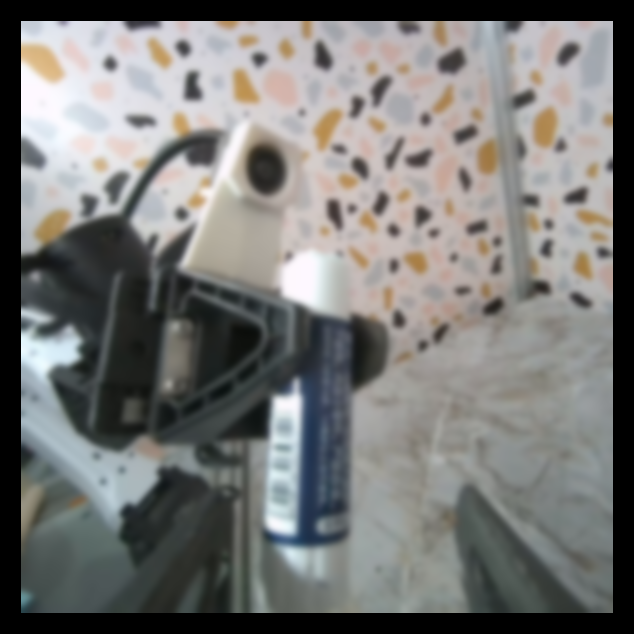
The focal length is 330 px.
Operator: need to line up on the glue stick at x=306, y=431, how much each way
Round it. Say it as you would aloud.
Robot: left: one centimetre / up: two centimetres
